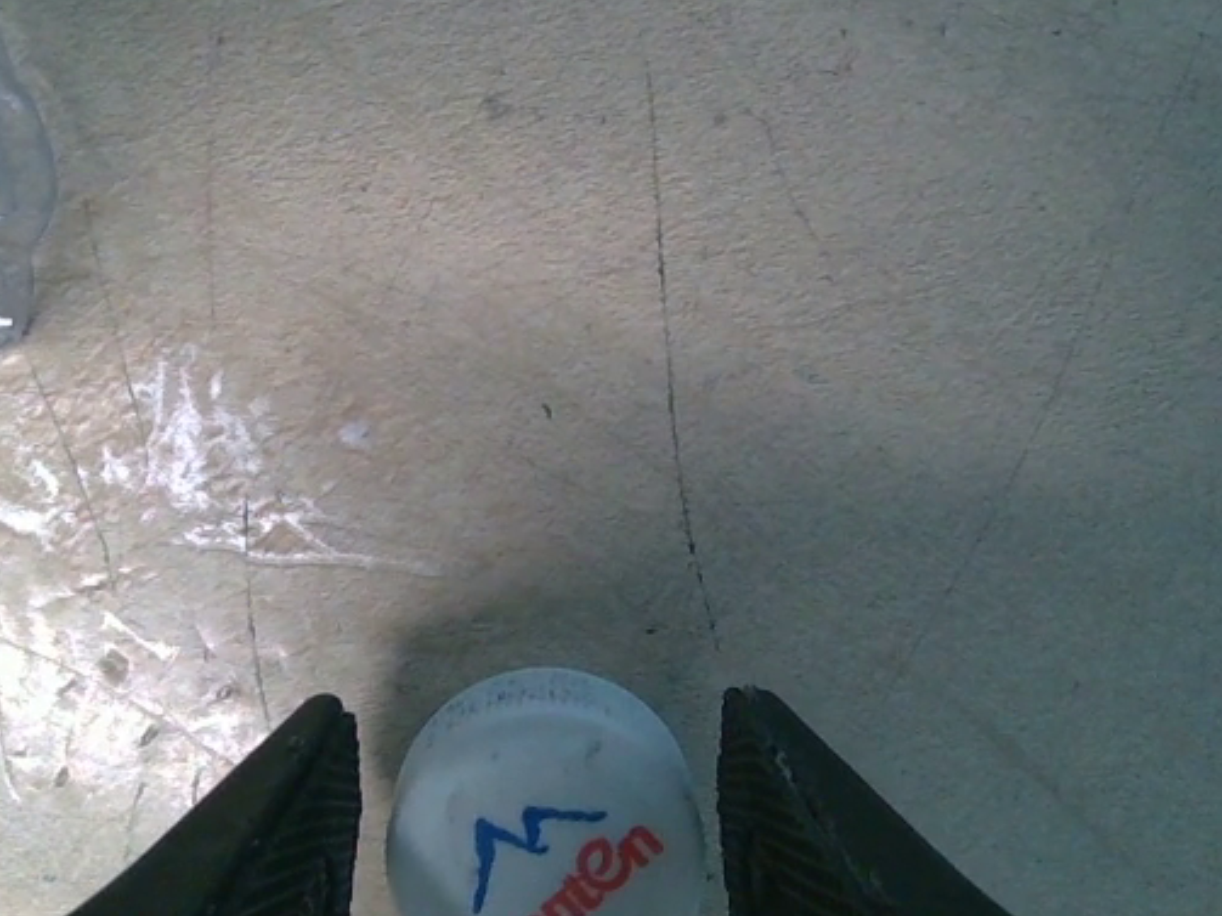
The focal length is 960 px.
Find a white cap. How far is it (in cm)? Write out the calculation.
Location: (545, 844)
Edge pixels: (387, 838), (700, 838)
Size in pixels = 700 - 387 = 313 px
Physical size: about 3.1 cm
Depth = focal length * physical size / size in pixels = 960 * 3.1 / 313 = 9.5 cm
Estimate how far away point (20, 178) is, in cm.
10.4
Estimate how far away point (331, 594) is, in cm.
10.4
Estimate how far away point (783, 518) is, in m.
0.103
